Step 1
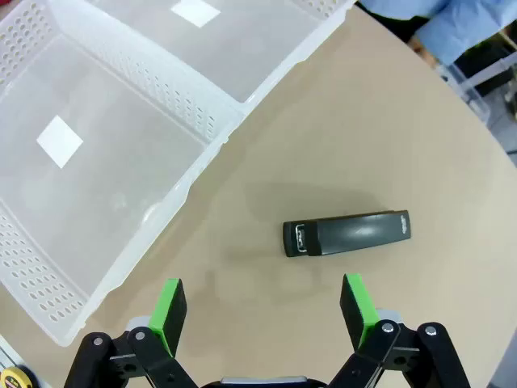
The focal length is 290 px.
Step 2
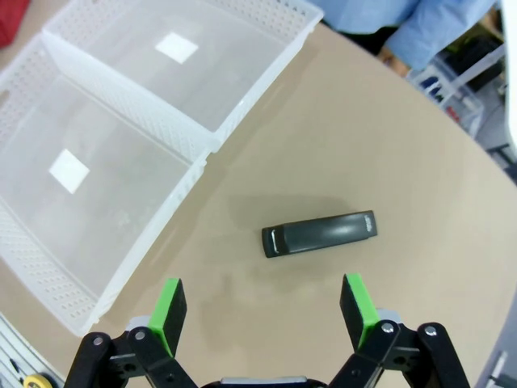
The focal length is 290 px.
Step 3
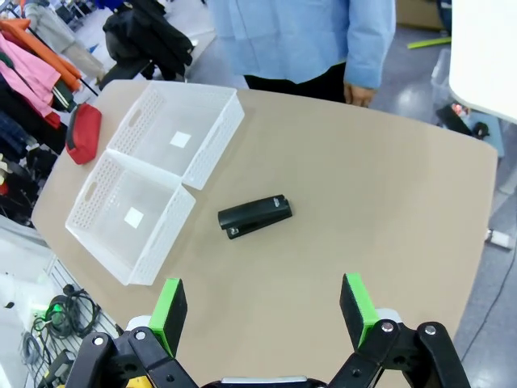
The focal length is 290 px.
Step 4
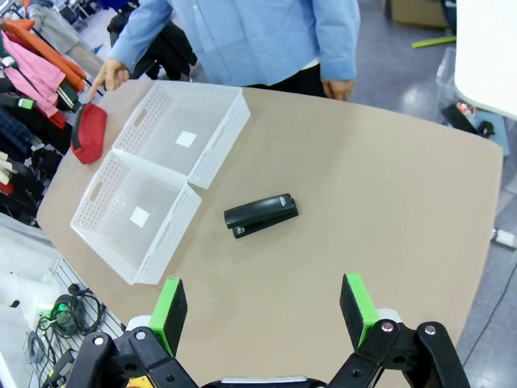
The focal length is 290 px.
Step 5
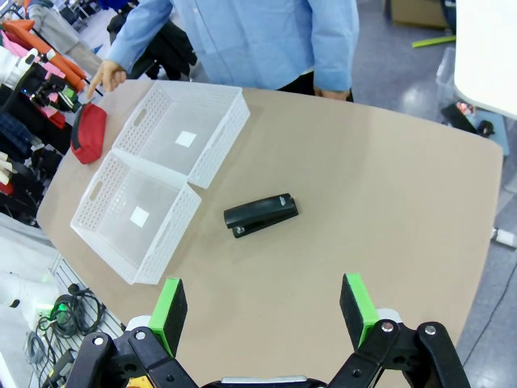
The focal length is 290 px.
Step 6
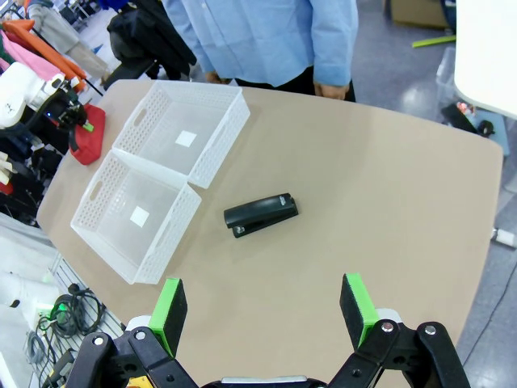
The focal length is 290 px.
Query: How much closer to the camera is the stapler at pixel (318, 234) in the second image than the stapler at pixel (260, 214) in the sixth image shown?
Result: 198 mm
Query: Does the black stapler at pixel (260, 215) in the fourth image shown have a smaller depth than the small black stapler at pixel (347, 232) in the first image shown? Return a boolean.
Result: False
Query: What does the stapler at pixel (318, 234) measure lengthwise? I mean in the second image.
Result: 122 mm
